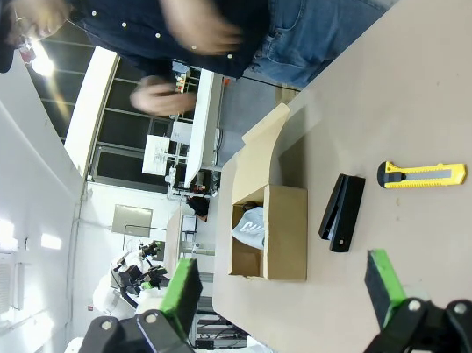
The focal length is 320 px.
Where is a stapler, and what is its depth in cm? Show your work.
Location: (342, 212)
Endpoints: (331, 251), (350, 176)
Apparent size = sqrt((350 - 331)^2 + (251 - 176)^2) = 77 px
Real size ≈ 11.9 cm
Distance from the camera = focal length * real size / apparent size = 320 * 11.9 / 77 = 49.5 cm
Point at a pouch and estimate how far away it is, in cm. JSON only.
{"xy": [250, 227], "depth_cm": 73.0}
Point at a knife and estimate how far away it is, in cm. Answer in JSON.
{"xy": [423, 173], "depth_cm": 36.0}
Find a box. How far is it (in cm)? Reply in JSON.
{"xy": [282, 235], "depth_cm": 58.9}
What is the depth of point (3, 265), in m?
2.149
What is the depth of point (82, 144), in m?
5.448
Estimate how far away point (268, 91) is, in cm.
343.7
